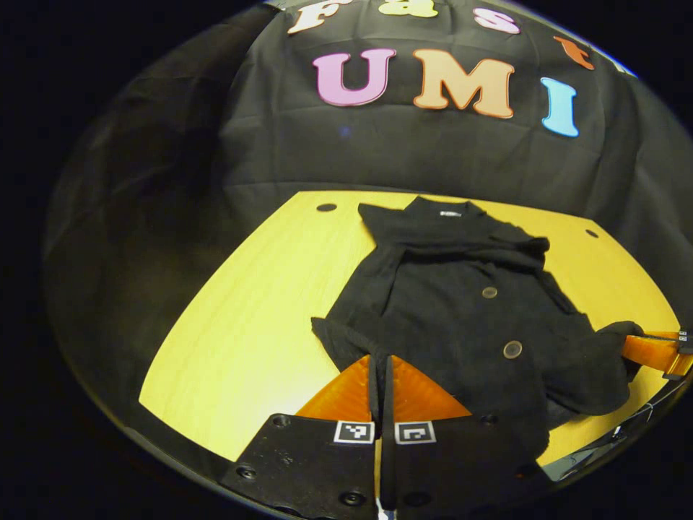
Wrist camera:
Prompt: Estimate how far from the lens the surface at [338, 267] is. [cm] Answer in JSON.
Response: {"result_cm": 35.0}

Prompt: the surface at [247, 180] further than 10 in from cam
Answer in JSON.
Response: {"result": true}

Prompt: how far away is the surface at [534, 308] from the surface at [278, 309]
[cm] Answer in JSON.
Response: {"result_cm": 33.6}

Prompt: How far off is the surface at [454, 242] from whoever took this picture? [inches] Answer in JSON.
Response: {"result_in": 12.7}

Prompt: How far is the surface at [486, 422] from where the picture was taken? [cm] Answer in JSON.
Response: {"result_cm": 5.4}

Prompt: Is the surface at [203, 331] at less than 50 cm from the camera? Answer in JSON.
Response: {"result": true}

